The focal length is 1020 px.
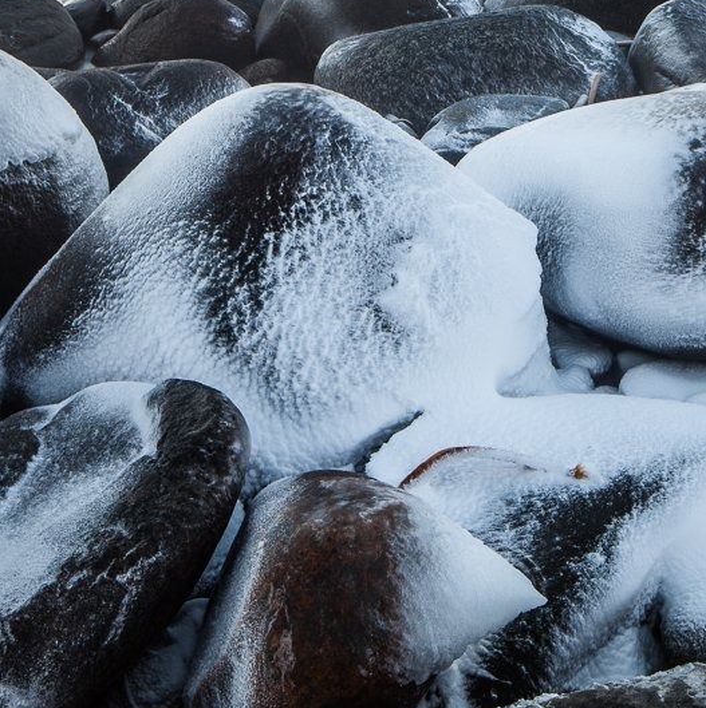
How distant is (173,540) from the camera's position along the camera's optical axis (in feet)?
4.48

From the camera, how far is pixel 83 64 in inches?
191

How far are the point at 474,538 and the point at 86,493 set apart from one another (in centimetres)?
56

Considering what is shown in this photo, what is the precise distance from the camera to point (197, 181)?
186 cm

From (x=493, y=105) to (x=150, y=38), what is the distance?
7.39 ft

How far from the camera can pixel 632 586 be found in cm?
142

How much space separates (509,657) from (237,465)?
44cm

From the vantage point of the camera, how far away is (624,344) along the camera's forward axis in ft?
6.49

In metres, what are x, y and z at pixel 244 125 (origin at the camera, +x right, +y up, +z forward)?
(-0.20, 0.42, 1.88)

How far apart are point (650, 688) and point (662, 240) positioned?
3.42ft

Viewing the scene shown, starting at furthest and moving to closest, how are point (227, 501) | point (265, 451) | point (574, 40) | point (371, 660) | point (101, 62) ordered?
point (101, 62), point (574, 40), point (265, 451), point (227, 501), point (371, 660)

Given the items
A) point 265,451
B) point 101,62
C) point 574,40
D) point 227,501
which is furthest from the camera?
point 101,62

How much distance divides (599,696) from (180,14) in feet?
13.5

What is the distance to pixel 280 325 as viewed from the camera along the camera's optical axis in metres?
1.74

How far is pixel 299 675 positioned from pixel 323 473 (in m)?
0.31

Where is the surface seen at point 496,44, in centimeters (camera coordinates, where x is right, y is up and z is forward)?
(48, 104, 330)

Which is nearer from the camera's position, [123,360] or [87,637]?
[87,637]

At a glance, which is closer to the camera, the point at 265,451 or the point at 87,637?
the point at 87,637

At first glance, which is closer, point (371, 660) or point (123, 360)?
point (371, 660)

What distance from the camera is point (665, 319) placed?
1864mm

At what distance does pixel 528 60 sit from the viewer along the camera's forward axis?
3.30 meters

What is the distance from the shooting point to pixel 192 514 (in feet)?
4.55

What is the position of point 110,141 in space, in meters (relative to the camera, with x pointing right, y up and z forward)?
(-0.69, 0.61, 2.94)
